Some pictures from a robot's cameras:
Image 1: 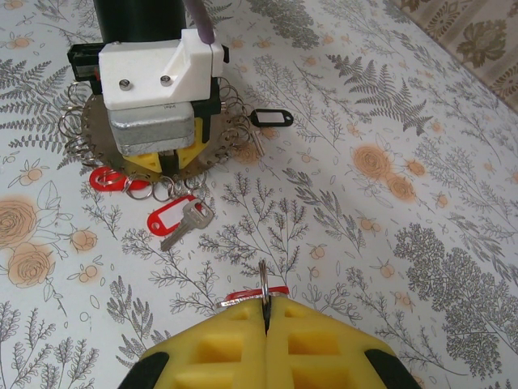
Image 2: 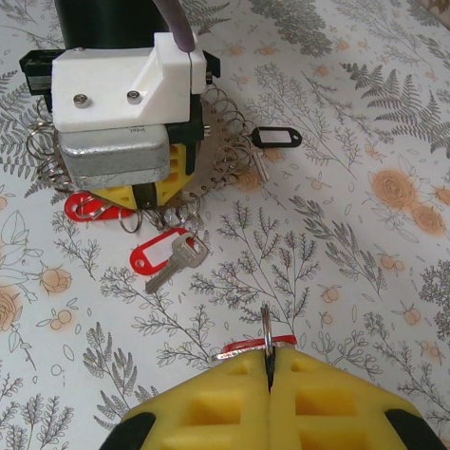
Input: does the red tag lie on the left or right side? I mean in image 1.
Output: left
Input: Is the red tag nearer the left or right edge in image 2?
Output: left
